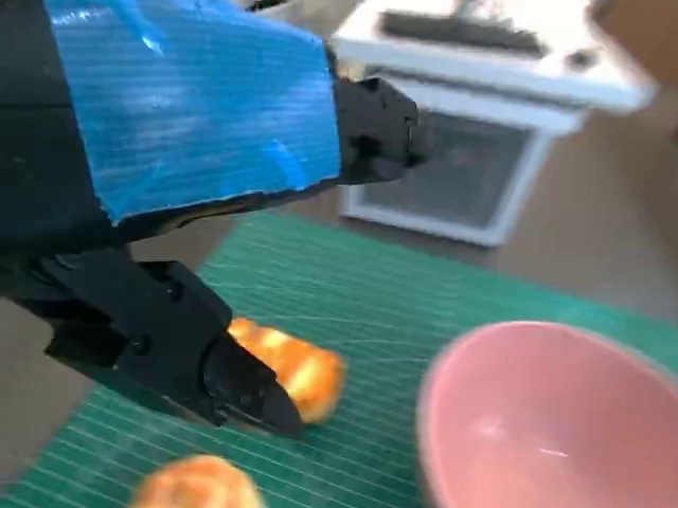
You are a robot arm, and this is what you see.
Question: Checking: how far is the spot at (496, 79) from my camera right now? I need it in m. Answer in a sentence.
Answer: Its depth is about 0.92 m.

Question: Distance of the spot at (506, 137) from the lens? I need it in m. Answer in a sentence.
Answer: Its depth is about 1.33 m.

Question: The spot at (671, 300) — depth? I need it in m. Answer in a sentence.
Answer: That's 1.51 m.

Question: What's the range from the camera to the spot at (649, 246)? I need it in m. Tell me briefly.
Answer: About 1.75 m from the camera.

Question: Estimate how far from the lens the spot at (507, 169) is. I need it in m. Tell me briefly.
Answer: Estimated at 1.40 m.

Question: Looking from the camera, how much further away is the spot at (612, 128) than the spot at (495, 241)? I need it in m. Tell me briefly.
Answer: Something like 1.10 m.

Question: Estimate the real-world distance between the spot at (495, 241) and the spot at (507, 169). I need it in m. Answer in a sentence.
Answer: I'd say 0.30 m.

